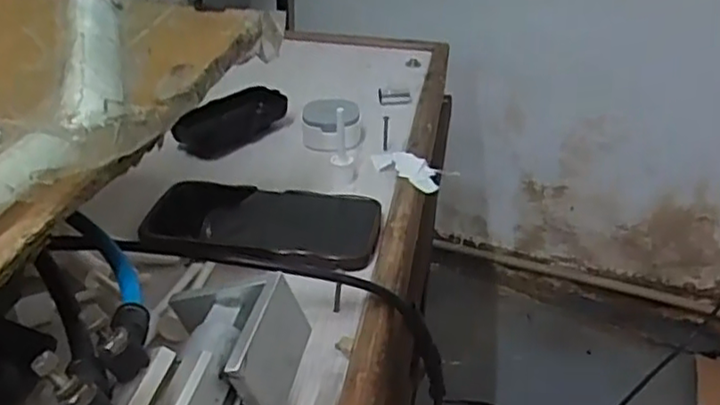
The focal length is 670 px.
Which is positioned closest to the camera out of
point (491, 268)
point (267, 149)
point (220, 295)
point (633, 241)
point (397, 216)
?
point (220, 295)

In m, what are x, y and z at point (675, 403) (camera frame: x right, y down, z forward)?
(0.592, 0.378, 1.262)

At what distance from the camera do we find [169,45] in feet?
1.28

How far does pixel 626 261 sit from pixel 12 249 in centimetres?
138.5

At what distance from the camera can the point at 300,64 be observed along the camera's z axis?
2.953 ft

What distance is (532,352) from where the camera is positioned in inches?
55.26

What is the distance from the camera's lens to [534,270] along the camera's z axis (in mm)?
1588

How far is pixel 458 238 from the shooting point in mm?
1653

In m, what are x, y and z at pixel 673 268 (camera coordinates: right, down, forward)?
(0.642, 0.136, 1.376)

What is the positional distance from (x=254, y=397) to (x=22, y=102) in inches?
7.42

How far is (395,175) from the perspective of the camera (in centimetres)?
56.8

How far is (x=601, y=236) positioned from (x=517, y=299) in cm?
28.3

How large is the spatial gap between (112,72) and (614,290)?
4.474 ft

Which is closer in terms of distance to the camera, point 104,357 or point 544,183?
point 104,357

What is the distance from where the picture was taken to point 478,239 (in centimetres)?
163.5

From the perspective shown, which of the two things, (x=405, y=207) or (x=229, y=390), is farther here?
(x=405, y=207)

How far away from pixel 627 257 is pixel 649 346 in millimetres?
214

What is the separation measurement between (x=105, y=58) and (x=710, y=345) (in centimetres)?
141.6

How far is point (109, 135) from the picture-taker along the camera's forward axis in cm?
28.8

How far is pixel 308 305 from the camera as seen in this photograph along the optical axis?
425 millimetres

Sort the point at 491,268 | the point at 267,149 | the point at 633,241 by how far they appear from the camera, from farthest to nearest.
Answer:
1. the point at 491,268
2. the point at 633,241
3. the point at 267,149

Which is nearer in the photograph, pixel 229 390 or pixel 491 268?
pixel 229 390

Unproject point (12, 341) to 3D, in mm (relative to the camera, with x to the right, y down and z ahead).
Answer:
(-147, 59, 285)
